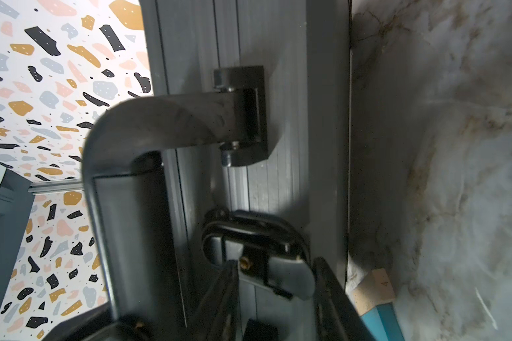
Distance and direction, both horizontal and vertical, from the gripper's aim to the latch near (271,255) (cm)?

left 0.2, up 0.5

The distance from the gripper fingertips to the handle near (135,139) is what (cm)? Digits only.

7.4

